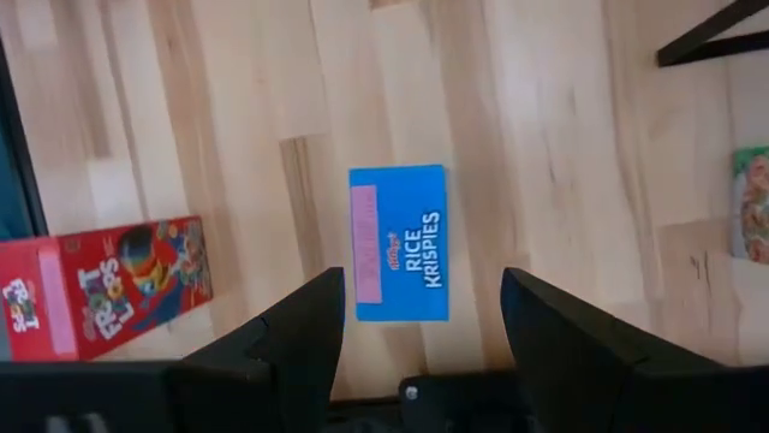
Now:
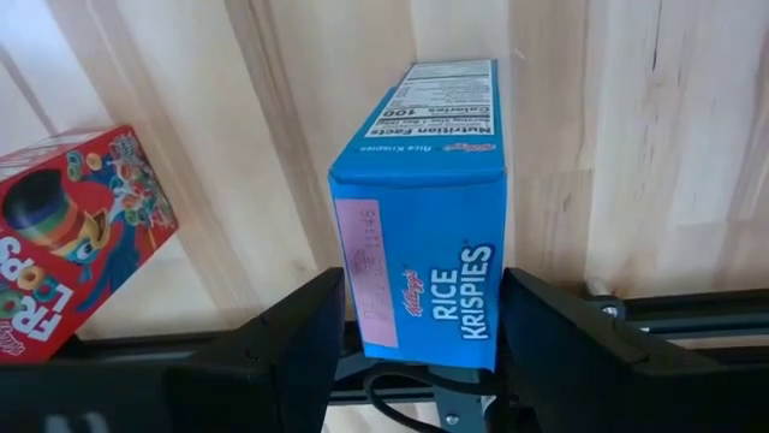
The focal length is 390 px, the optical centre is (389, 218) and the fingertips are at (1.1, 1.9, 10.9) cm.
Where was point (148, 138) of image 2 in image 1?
[209, 228]
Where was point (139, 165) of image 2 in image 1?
[198, 244]
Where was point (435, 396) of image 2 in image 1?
out of view
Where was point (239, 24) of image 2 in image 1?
[286, 157]
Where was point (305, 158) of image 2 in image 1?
[317, 247]
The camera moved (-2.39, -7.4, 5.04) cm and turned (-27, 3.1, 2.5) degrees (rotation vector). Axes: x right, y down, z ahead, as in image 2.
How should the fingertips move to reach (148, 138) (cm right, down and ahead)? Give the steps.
Match in image 1: (209, 228)
Lens distortion: small
Corrected for the turn = (209, 228) rotated by (27, -3.1, -2.5) degrees = (158, 39)
Disparity in y = 39 - 138 = -99 px
Pixels from centre = 39 - 218 = -179 px
Depth = (focal length * move down - pixels from centre * move ahead) / disparity = (390 * (-7.4) - (-179) * 5.04) / (-99) = (-2886 - (-902.16)) / (-99) = -1983.84 / (-99) = 20.0 cm
Right of the camera = (x - centre x) * depth / focal length = (148 - 389) * 20.0 / 390 = -12.4 cm
Down from the camera = (y - centre y) * depth / focal length = (138 - 218) * 20.0 / 390 = -4.1 cm
Offset = (right, down, depth) - fingertips = (-12.4, -4.1, 20.0) - (1.1, 1.9, 10.9) = (-13.5, -6.0, 9.1) cm
Is that point where the fingertips would close? no
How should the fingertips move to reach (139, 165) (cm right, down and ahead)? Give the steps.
Match in image 1: (198, 244)
Lens distortion: small
Corrected for the turn = (198, 244) rotated by (27, -3.1, -2.5) degrees = (151, 59)
Disparity in y = 59 - 165 = -106 px
Pixels from centre = 59 - 218 = -159 px
Depth = (focal length * move down - pixels from centre * move ahead) / disparity = (390 * (-7.4) - (-159) * 5.04) / (-106) = (-2886 - (-801.36)) / (-106) = -2084.64 / (-106) = 19.7 cm
Right of the camera = (x - centre x) * depth / focal length = (139 - 389) * 19.7 / 390 = -12.6 cm
Down from the camera = (y - centre y) * depth / focal length = (165 - 218) * 19.7 / 390 = -2.7 cm
Offset = (right, down, depth) - fingertips = (-12.6, -2.7, 19.7) - (1.1, 1.9, 10.9) = (-13.7, -4.6, 8.8) cm
Is that point where the fingertips would close? no
